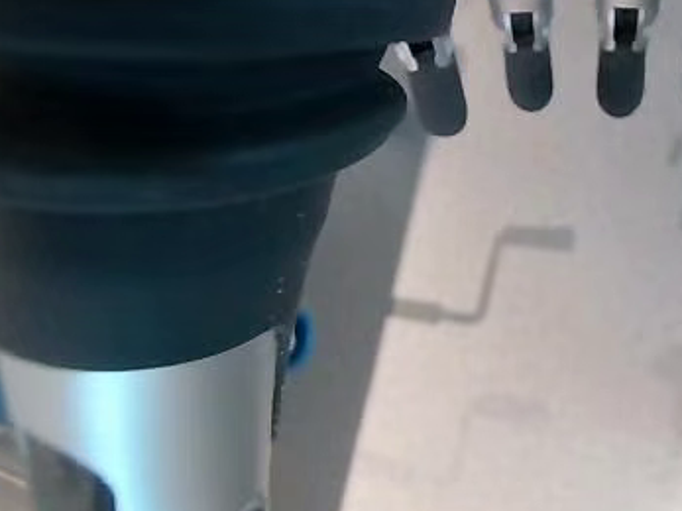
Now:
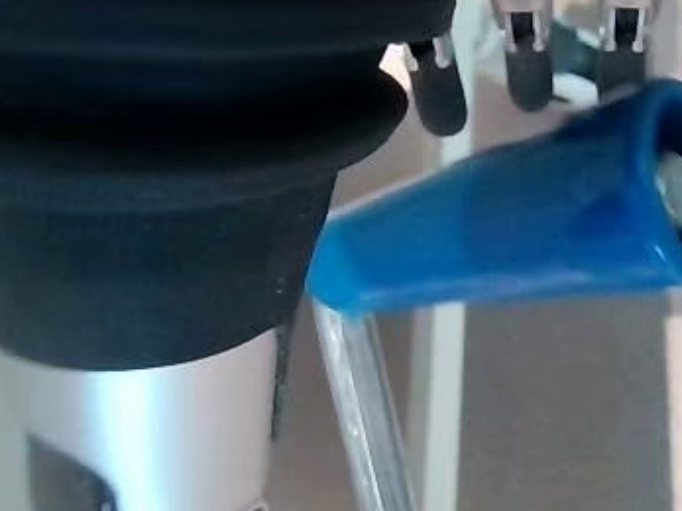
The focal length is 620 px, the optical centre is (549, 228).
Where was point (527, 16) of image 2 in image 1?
on the gripper
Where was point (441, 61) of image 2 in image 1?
on the gripper
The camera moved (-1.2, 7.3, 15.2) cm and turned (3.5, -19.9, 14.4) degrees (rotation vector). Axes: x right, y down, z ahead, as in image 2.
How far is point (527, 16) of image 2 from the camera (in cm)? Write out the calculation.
Same point in image 1: it moves with the camera, so can't triangulate
Depth by eye ≈ 16.2 cm
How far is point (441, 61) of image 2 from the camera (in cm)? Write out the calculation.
Same point in image 1: it moves with the camera, so can't triangulate
Depth by eye ≈ 17.0 cm
